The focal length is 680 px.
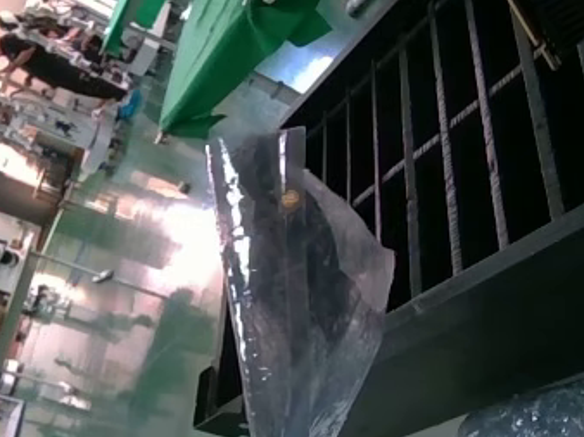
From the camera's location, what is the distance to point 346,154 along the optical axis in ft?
2.153

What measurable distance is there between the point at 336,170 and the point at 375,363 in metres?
0.239

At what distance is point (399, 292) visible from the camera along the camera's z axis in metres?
0.518

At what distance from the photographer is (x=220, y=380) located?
626 mm

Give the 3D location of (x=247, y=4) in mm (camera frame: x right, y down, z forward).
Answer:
(-111, -526, 1722)

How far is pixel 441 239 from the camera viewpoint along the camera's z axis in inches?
19.96

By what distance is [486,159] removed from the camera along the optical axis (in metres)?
0.508

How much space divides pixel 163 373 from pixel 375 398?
3045mm

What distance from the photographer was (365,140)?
0.644m

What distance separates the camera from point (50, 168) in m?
6.743

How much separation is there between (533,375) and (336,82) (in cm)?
34.6

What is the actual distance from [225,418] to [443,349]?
0.219m

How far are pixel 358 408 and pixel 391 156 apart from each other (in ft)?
0.706

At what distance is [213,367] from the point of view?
643 mm

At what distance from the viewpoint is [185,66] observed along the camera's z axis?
2.067m

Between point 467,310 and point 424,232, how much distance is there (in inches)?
4.01

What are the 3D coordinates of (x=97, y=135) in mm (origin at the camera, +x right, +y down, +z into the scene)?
(-1738, -736, 6051)

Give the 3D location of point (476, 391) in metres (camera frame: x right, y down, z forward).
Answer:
(0.140, 0.132, 0.514)
